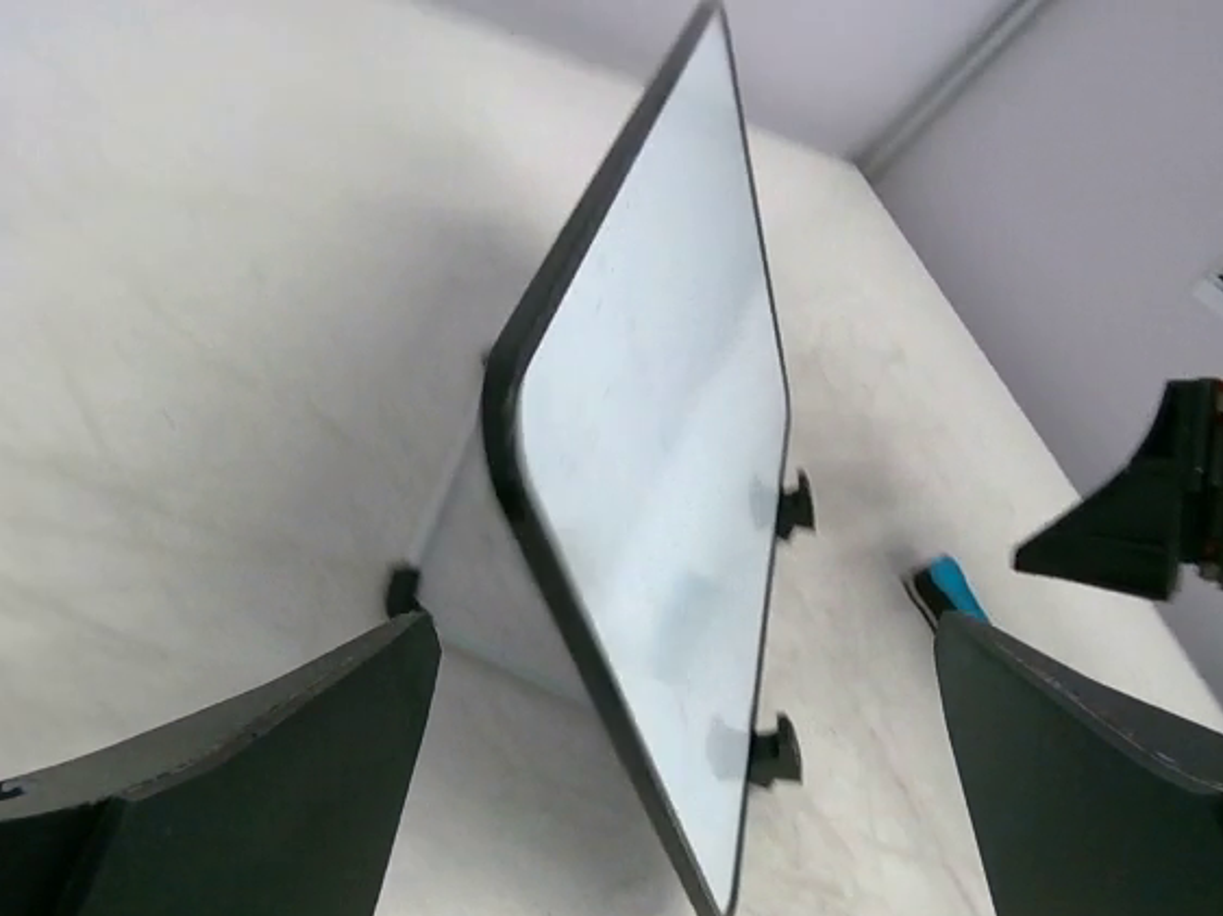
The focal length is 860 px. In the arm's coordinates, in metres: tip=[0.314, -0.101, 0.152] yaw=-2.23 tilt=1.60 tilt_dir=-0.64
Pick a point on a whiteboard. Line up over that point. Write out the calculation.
Whiteboard: at (651, 403)
Where the gripper would land: (377, 869)
Gap right in the image ≈ 0.005 m
Gap up in the image ≈ 0.085 m
Image right, in the arm's axes = (cos(yaw), sin(yaw)) = (cos(-2.23), sin(-2.23)) = (-0.612, -0.790)
Image up, in the arm's axes = (-sin(yaw), cos(yaw)) = (0.790, -0.612)
Move = gap right × image right + gap up × image up = 0.005 × (-0.612, -0.790) + 0.085 × (0.790, -0.612) = (0.064, -0.056) m
Target = tip + move = (0.314, -0.101) + (0.064, -0.056) = (0.378, -0.157) m
Length of the move = √(0.064² + (-0.056)²) = 0.085 m
Lined up already (within 0.02 m)? 0.085 ≥ 0.02, so no
